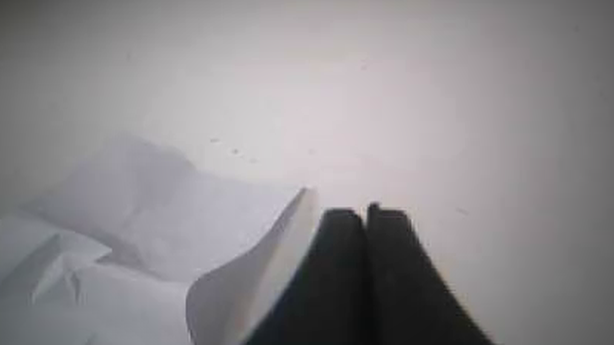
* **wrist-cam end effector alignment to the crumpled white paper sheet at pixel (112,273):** left 10 cm, down 11 cm
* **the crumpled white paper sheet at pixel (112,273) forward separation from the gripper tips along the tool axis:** 15 cm
